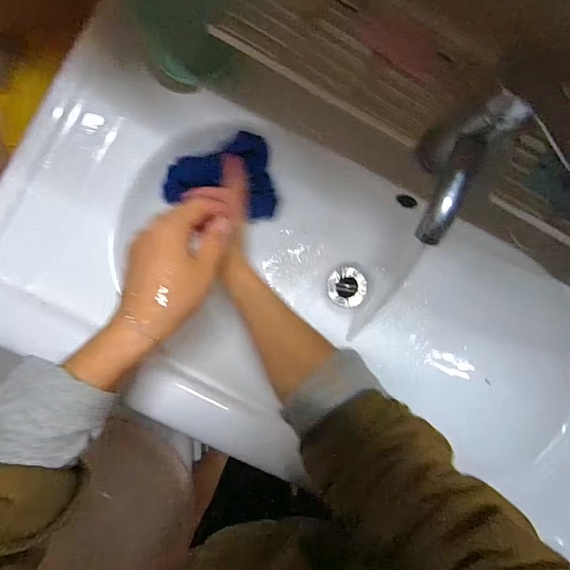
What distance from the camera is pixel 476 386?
0.506 m

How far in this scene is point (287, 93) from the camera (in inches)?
16.31

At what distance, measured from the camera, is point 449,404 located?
1.708ft

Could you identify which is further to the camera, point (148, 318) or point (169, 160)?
point (169, 160)

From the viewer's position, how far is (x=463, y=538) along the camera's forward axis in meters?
0.200

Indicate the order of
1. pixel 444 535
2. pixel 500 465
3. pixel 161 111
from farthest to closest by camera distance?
pixel 500 465, pixel 161 111, pixel 444 535

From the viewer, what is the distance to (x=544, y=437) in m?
0.445

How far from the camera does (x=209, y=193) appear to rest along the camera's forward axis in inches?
17.12

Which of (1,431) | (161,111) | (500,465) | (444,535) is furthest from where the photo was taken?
(500,465)

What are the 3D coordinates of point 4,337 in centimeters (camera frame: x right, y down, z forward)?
(-28.1, 5.2, 40.0)

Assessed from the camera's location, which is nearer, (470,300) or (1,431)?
(1,431)

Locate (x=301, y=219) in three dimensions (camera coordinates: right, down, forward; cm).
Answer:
(2.6, -9.3, 52.2)

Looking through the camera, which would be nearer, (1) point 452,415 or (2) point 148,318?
(2) point 148,318

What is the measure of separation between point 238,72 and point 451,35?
0.708ft

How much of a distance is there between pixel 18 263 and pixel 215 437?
27.3 cm

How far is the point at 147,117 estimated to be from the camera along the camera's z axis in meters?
0.417

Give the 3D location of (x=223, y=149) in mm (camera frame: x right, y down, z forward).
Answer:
(-69, -159, 439)

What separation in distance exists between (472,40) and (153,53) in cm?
31.2

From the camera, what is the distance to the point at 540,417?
45.3 centimetres

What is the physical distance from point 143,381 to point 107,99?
299mm

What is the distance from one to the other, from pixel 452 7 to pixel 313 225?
28.7cm

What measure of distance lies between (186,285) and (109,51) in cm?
28.3

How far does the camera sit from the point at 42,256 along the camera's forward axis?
16.23 inches
